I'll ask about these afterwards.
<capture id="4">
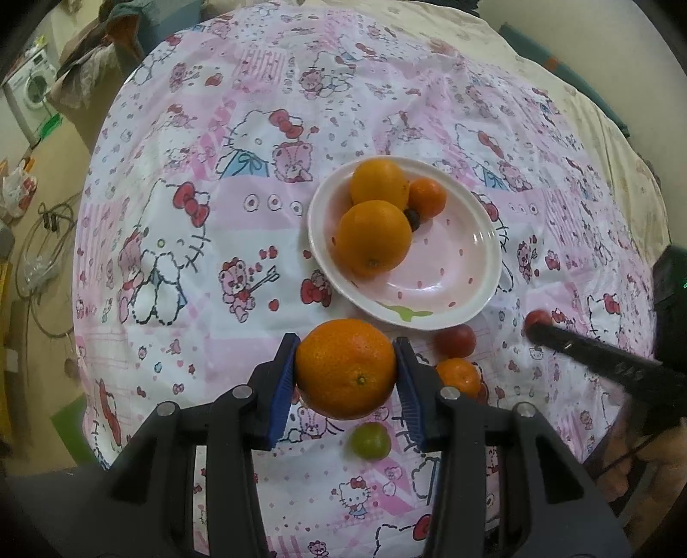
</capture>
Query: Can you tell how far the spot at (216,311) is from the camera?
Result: The distance from the camera to the spot at (216,311) is 7.6 in.
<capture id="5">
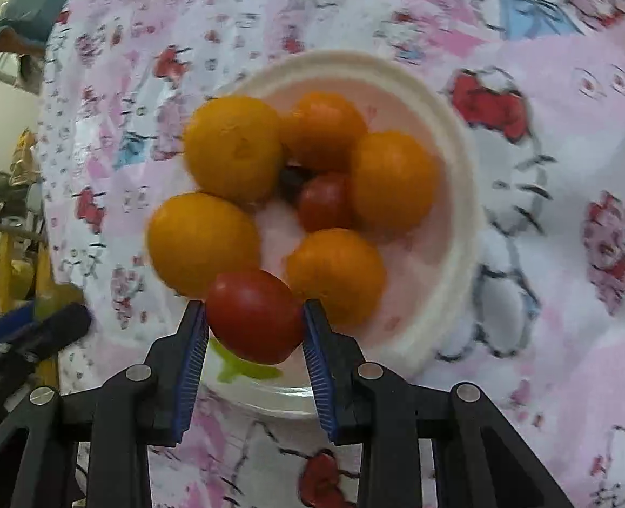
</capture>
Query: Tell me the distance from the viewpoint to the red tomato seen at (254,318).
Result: From where the picture was taken, the red tomato seen at (254,318) is about 4.3 in away.
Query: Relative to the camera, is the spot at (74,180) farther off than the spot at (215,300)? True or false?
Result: true
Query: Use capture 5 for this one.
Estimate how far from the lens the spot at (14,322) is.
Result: From where the picture was taken, the spot at (14,322) is about 4.8 in away.
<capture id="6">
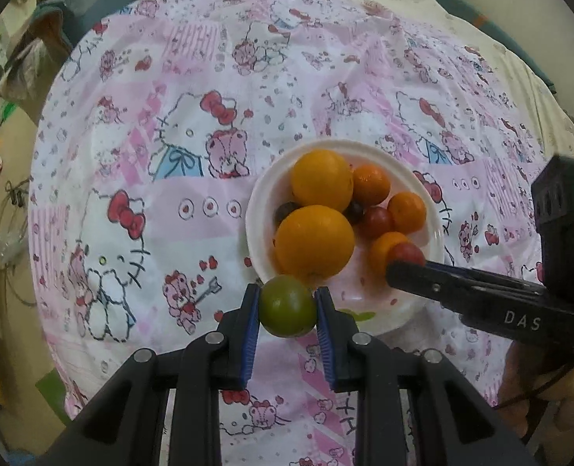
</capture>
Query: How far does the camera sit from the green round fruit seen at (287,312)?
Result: The depth of the green round fruit seen at (287,312) is 4.0 in.
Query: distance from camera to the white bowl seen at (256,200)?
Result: The distance from the camera to the white bowl seen at (256,200) is 8.3 in.
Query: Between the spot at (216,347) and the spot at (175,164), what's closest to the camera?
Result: Looking at the spot at (216,347) and the spot at (175,164), what sits nearer the lens is the spot at (216,347).
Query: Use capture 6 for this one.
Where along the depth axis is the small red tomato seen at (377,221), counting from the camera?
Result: The small red tomato seen at (377,221) has a depth from the camera of 8.5 in.
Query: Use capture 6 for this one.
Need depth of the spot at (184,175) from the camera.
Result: The spot at (184,175) appears at a camera distance of 8.2 in.
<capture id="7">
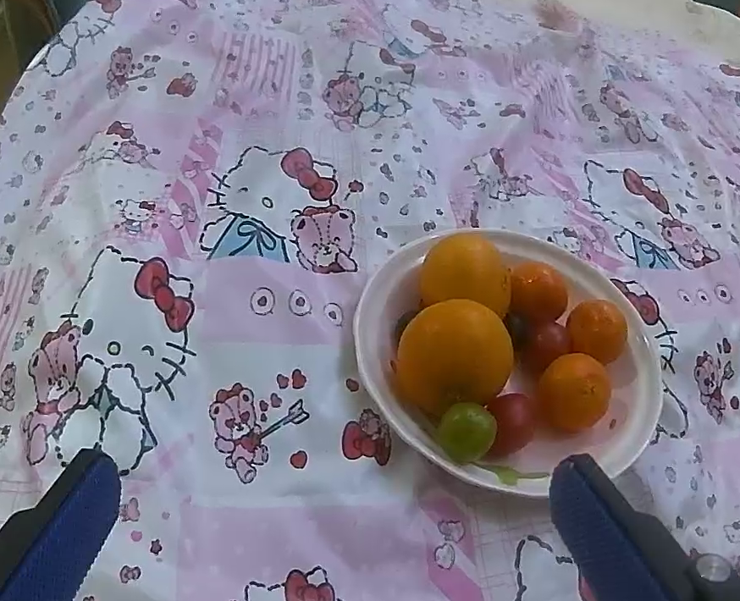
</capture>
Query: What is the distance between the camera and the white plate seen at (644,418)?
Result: The distance from the camera to the white plate seen at (644,418) is 10.9 in.
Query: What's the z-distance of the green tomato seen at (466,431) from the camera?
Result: The z-distance from the camera to the green tomato seen at (466,431) is 9.7 in.
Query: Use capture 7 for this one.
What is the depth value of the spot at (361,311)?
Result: Looking through the camera, the spot at (361,311) is about 12.0 in away.
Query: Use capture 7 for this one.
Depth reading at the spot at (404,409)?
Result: The depth of the spot at (404,409) is 10.8 in.
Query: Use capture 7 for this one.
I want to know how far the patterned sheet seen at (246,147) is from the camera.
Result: The estimated depth of the patterned sheet seen at (246,147) from the camera is 16.0 in.
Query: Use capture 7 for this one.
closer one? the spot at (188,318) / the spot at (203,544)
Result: Between the spot at (188,318) and the spot at (203,544), the one more in the foreground is the spot at (203,544).
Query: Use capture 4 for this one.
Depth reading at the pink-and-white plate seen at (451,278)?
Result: From the lens, the pink-and-white plate seen at (451,278) is about 9.9 in away.
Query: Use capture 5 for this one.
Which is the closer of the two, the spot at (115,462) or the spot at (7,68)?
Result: Between the spot at (115,462) and the spot at (7,68), the one closer to the camera is the spot at (115,462).
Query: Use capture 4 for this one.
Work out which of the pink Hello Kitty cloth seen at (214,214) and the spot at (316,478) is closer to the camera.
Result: For the pink Hello Kitty cloth seen at (214,214) versus the spot at (316,478), closer to the camera is the spot at (316,478).
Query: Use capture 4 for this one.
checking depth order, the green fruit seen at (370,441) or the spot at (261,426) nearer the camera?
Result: In the comparison between the green fruit seen at (370,441) and the spot at (261,426), the closer to the camera is the spot at (261,426).
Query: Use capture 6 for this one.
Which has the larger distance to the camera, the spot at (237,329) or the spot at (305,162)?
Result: Seen from the camera, of the spot at (237,329) and the spot at (305,162) the further one is the spot at (305,162).
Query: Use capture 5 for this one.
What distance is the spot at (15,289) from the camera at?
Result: The image puts the spot at (15,289) at a depth of 46.5 in.
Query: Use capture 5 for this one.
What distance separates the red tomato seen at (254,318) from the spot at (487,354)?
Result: The Euclidean distance from the red tomato seen at (254,318) to the spot at (487,354) measures 3.8 in.
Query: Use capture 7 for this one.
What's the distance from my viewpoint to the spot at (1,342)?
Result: The spot at (1,342) has a depth from the camera of 10.6 in.
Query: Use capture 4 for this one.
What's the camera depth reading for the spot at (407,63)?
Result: The camera's distance to the spot at (407,63) comes out to 15.0 in.
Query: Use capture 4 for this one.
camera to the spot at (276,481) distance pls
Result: By my estimate, the spot at (276,481) is 5.9 in from the camera.
